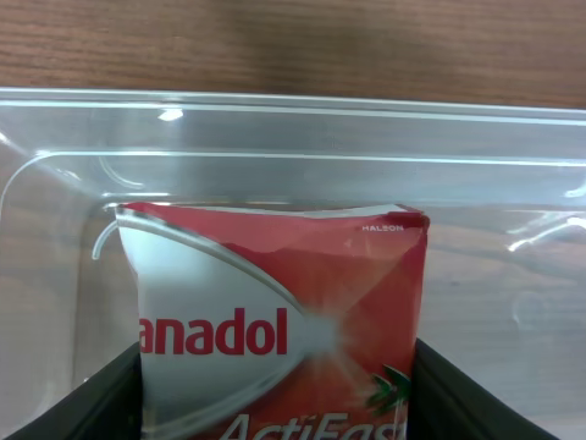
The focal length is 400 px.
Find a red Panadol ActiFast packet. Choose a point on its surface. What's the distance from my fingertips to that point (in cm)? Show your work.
Where the fingertips would meet: pixel (263, 361), depth ≈ 9.5 cm
Red Panadol ActiFast packet: pixel (280, 292), depth ≈ 7.8 cm
Forward = object depth − fingertip depth = 7.8 − 9.5 = -1.7 cm
Right of the fingertips ≈ 0.3 cm
Down from the fingertips ≈ -2.0 cm
Total distance = √(forward² + right² + down²) = √((-1.7)² + 0.3² + (-2.0)²) = 2.6 cm
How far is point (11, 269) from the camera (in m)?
0.186
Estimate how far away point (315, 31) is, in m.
0.224
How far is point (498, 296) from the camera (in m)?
0.210
